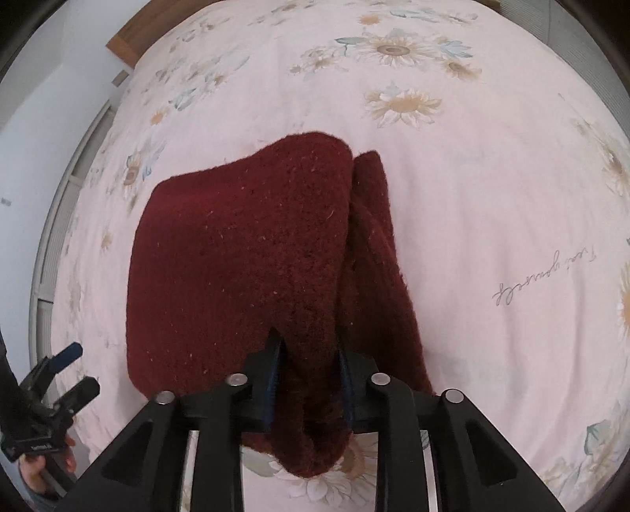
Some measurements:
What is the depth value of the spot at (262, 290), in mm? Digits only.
118
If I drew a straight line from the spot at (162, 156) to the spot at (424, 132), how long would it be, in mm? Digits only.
422
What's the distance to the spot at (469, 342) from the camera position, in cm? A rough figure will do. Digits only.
14
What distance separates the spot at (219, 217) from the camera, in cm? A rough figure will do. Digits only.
15
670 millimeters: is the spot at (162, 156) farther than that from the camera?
no
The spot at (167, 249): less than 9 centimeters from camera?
no
